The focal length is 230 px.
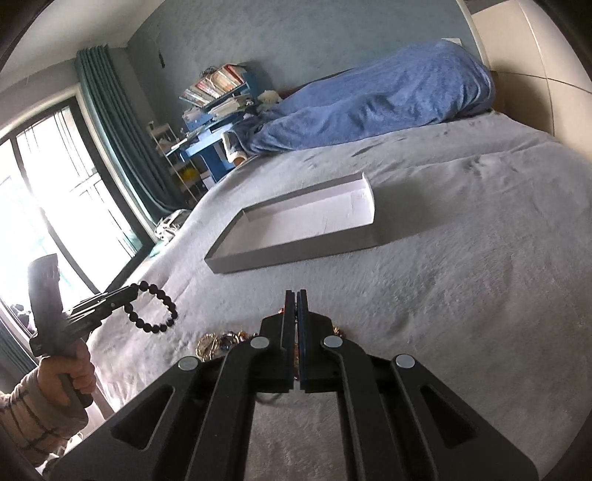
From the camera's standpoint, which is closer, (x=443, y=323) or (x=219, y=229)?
(x=443, y=323)

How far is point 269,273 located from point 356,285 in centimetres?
14.1

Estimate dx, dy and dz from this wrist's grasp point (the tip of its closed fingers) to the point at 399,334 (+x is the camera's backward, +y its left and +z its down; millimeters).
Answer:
(-54, -97, 48)

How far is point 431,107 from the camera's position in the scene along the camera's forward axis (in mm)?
669

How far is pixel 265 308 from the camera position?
0.944ft

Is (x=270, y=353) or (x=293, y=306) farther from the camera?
(x=293, y=306)

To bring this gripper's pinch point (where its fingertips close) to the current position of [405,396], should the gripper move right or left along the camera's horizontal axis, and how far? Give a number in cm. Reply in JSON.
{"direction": "right", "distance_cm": 3.3}

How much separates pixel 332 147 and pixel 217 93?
4.352 feet

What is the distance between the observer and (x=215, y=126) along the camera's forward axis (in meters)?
1.484

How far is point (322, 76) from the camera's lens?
1.425 m

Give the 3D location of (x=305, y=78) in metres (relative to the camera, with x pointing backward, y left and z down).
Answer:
(-1.473, -0.100, -1.305)

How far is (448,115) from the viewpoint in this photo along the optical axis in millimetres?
636

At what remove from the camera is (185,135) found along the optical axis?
1566 millimetres

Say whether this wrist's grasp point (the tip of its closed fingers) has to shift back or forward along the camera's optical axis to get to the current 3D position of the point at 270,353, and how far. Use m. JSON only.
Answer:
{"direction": "back", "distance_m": 0.052}

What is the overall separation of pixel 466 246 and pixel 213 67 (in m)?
2.233

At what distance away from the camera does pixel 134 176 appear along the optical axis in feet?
5.493

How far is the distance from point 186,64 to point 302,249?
2397 mm

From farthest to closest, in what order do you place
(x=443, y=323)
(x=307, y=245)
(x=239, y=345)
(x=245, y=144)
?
(x=245, y=144) → (x=307, y=245) → (x=443, y=323) → (x=239, y=345)

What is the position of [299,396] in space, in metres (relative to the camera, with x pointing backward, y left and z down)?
(-0.170, -0.005, 0.137)

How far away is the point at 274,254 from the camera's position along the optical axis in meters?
0.338

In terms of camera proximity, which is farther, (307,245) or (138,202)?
(138,202)

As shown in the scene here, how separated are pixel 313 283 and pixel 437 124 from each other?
82.8 centimetres

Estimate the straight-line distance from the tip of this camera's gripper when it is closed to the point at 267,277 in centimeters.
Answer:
21.5

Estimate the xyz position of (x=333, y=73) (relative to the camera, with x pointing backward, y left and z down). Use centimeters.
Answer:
(-138.7, -31.0, -131.5)

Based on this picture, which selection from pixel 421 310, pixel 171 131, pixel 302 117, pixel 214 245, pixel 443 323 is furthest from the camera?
pixel 171 131

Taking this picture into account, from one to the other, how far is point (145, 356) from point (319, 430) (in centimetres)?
30.9

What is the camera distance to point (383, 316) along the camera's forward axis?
0.680 ft
